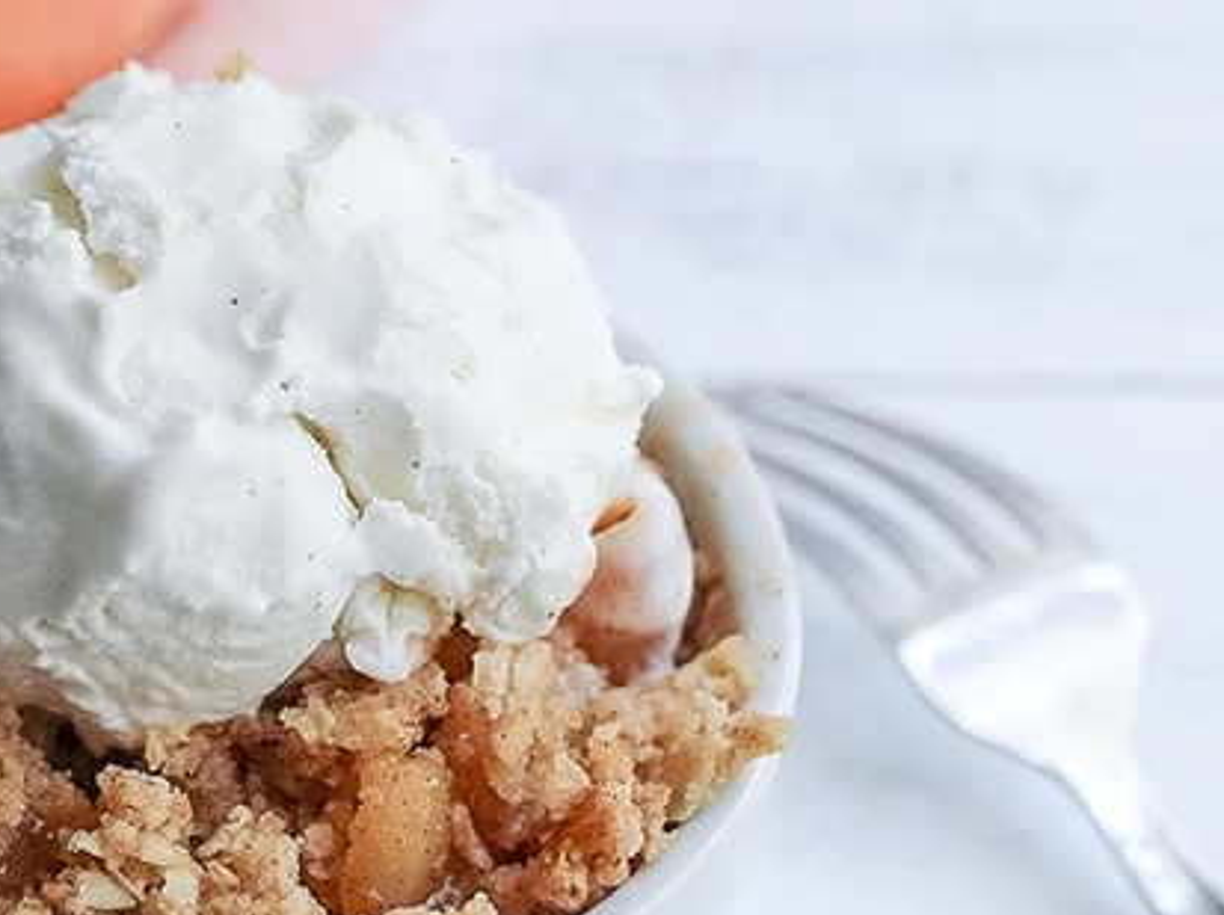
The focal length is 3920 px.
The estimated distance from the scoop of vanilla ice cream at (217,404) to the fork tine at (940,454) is 112 mm.
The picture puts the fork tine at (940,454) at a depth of 358 mm.
